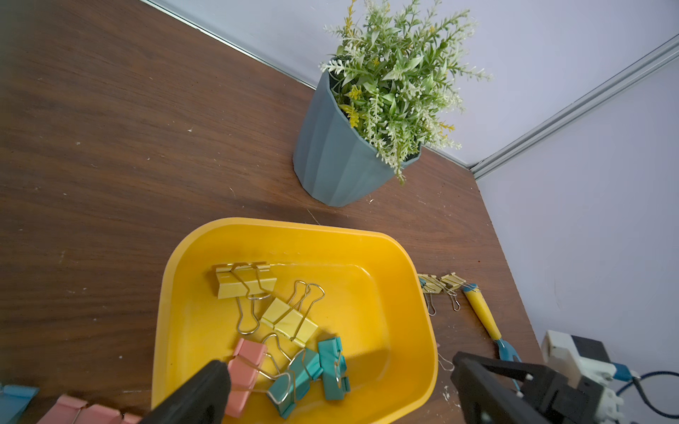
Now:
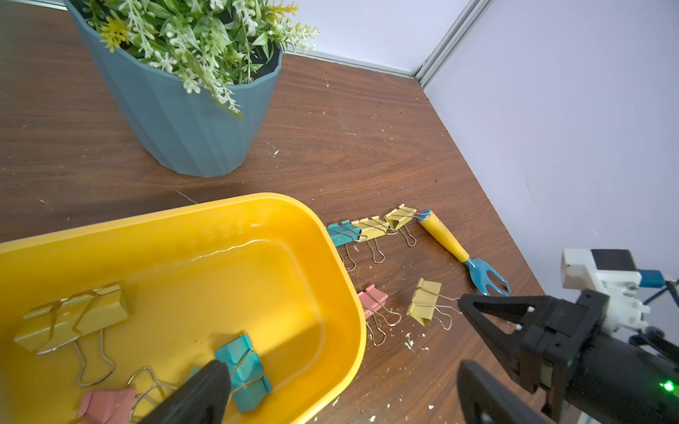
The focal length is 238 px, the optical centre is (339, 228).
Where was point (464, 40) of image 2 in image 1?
[521, 156]
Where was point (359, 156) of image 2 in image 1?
[425, 221]
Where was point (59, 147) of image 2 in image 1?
[247, 155]
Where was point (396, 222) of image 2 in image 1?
[449, 285]
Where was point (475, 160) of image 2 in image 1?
[511, 254]
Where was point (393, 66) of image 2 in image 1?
[456, 156]
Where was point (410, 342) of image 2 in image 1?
[446, 395]
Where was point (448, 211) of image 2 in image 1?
[486, 291]
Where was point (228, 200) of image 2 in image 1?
[363, 232]
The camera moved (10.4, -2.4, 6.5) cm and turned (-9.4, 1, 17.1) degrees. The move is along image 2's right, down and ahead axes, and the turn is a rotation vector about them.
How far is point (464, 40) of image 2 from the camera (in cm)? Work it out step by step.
Same point in image 1: (521, 156)
Lens distortion: small, but non-square pixels can throw off triangulation
Depth by eye ≈ 51.7 cm
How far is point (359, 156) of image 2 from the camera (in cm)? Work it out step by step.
Same point in image 1: (425, 221)
Lens distortion: small
Without the rotation = (425, 221) rotated by (9.4, -1, -17.1) degrees = (411, 157)
Disparity in x = 411 − 359 = 52 px
Pixels from centre = 411 − 339 = 72 px
Depth = (focal length × move right − pixels from centre × move ahead) / disparity = (238 × 10.4 − 72 × 6.5) / 52 = (2475.2 − 468) / 52 = 2007.2 / 52 = 38.6 cm
